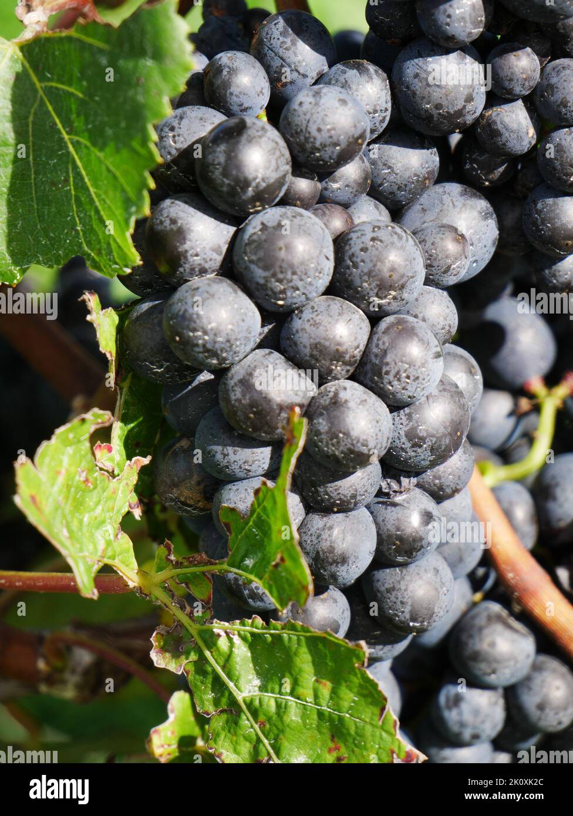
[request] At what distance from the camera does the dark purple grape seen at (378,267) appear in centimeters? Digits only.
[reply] 15.8
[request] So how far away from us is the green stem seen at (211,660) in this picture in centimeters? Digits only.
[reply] 17.2
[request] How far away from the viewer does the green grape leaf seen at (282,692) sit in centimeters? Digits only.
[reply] 16.9
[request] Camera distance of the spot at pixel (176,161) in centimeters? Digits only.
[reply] 16.1
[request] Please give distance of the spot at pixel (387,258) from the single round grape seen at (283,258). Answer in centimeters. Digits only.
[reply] 1.4
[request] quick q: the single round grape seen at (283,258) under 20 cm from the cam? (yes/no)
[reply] Yes
